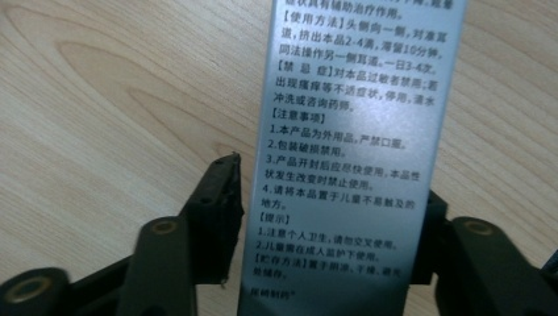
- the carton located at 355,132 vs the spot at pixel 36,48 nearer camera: the carton located at 355,132
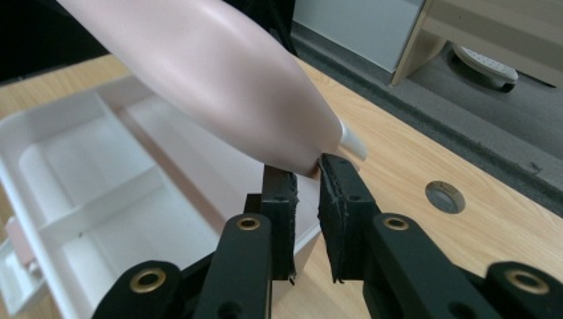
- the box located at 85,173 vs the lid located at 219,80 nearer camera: the lid
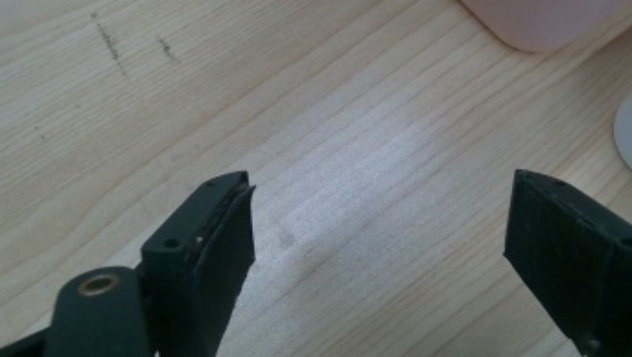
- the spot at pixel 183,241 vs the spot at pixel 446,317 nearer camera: the spot at pixel 183,241
